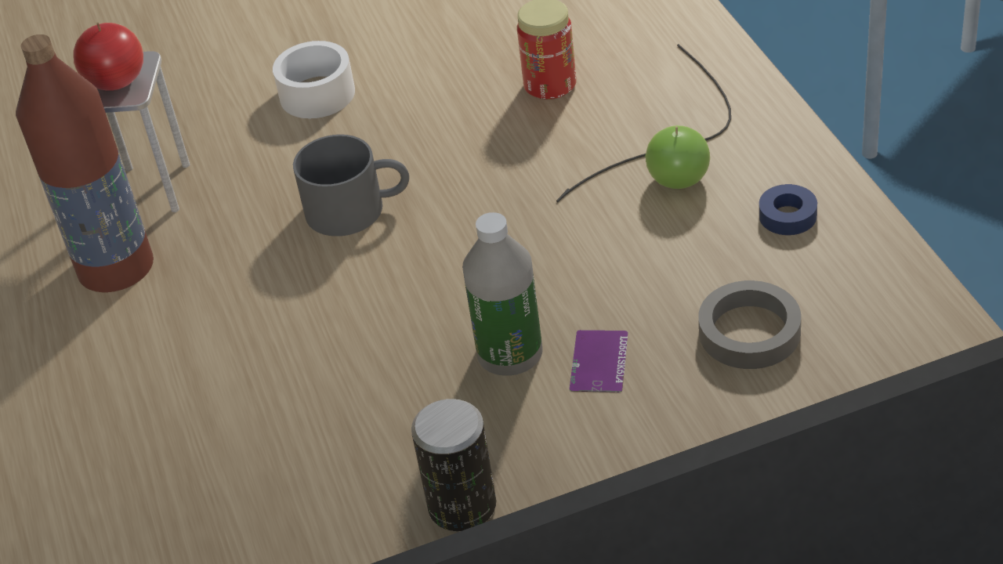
Estimate the camera's range to the surface at column 27, row 95. [m] Digits only.
1.74

Estimate the camera's range to the jar seen at column 546, row 48. [m] Digits only.
2.01

How far is the surface at column 121, row 131 from me, looking through this camera in m? Digits only.
2.12

depth check: the surface at column 961, row 120 vs the mug seen at column 349, row 197, which is farther
surface at column 961, row 120

depth from camera for the bottle seen at column 81, row 171
[m] Digits only.
1.79

What's the range from the camera to the surface at column 646, row 278 in m? Digits only.
1.83

